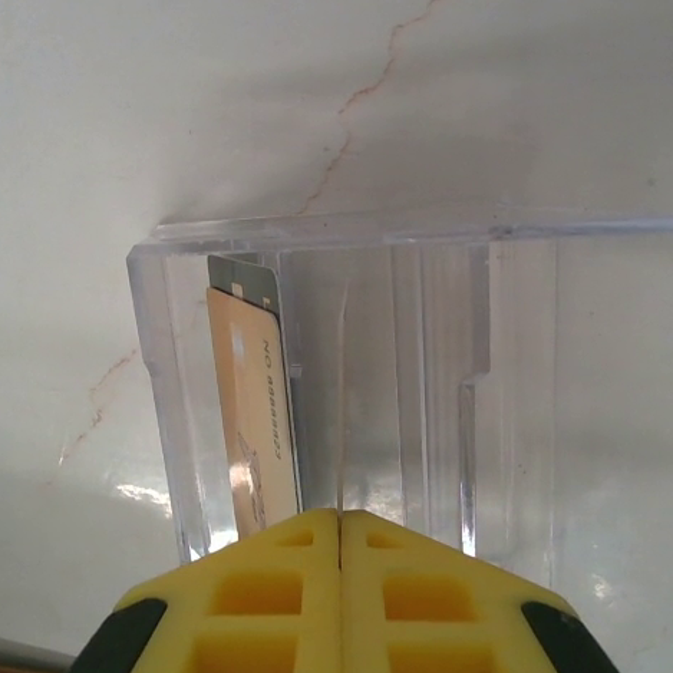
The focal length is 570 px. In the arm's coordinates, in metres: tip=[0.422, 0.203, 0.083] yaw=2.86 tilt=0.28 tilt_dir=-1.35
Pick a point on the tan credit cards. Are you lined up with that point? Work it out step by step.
Tan credit cards: pixel (254, 408)
Where the gripper would land: (373, 405)
Offset right in the picture ≈ -0.021 m
Offset up in the picture ≈ 0.014 m
Picture right, in the arm's axes = (cos(yaw), sin(yaw)) = (cos(2.86), sin(2.86)) = (-0.961, 0.278)
Picture up, in the arm's axes = (-sin(yaw), cos(yaw)) = (-0.278, -0.961)
Move = offset right × picture right + offset up × picture up = -0.021 × (-0.961, 0.278) + 0.014 × (-0.278, -0.961) = (0.016, -0.019) m
Goal = tip + move = (0.422, 0.203) + (0.016, -0.019) = (0.438, 0.184) m
Length of the move = √(0.016² + (-0.019)²) = 0.025 m
Lined up (within 0.02 m)? 0.025 ≥ 0.02, so no
